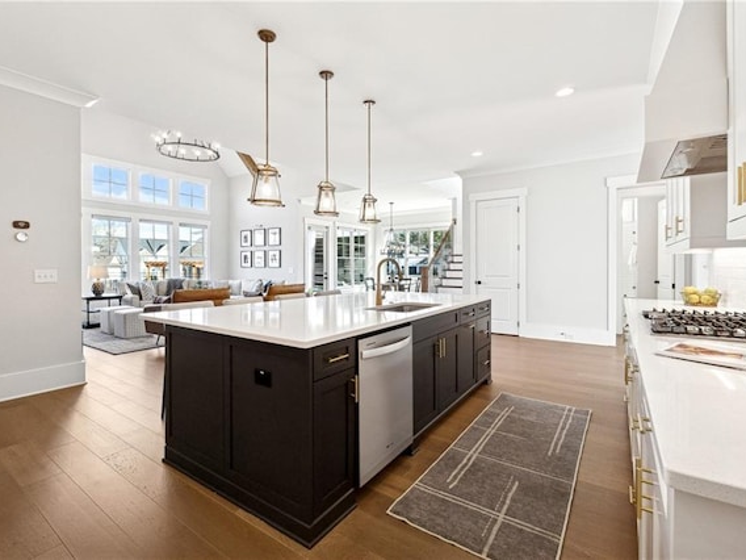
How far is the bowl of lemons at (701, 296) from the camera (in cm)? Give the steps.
Opposite edges: (681, 293), (721, 296)
True size ≈ 27.2 cm
Size in the image = √((721 − 681)² + (296 − 293)²) = 40 px
Focal length ≈ 370 px
Distance from the camera = focal length × true size ÷ size in the image = 370 × 27.2 ÷ 40 = 251.6 cm
